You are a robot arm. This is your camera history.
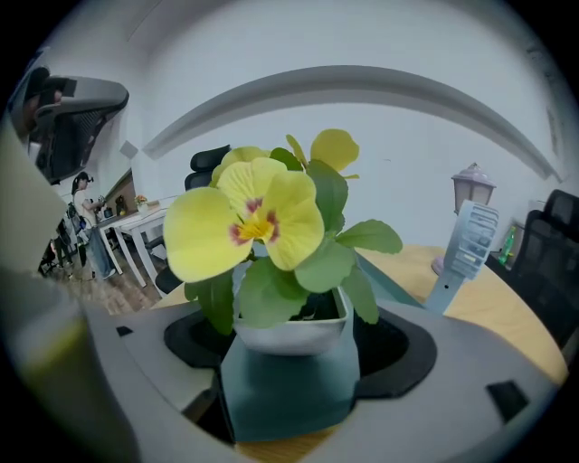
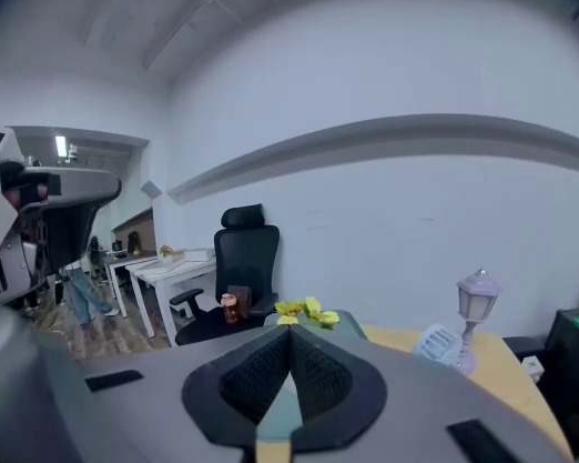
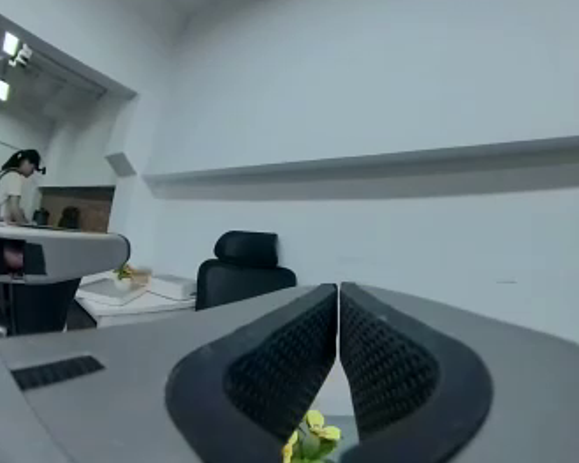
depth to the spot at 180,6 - 198 cm.
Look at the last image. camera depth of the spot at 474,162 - 91 cm.
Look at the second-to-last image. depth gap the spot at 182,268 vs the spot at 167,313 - 18 cm.
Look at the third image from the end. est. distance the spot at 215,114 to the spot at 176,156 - 63 cm.
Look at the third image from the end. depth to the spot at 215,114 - 82 cm.
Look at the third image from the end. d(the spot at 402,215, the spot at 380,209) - 17 cm.
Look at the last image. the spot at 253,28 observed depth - 153 cm.
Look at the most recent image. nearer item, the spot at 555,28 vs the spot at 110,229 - The spot at 555,28.
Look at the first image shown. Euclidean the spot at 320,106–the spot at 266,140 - 41 cm.
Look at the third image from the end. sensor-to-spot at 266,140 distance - 81 cm.
